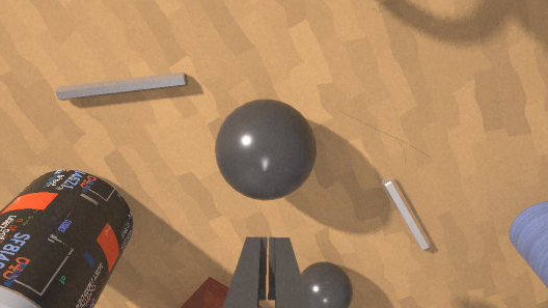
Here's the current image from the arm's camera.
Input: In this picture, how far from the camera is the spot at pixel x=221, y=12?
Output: around 23.0 centimetres
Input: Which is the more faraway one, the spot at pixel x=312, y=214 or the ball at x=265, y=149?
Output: the spot at pixel x=312, y=214
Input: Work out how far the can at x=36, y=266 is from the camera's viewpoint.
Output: around 19.5 centimetres
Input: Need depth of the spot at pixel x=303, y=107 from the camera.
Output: around 25.3 centimetres
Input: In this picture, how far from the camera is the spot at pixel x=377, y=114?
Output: around 25.5 centimetres
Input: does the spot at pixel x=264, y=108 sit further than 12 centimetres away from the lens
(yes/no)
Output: yes
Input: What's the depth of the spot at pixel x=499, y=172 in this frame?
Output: around 27.1 centimetres
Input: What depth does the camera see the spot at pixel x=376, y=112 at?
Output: around 25.4 centimetres
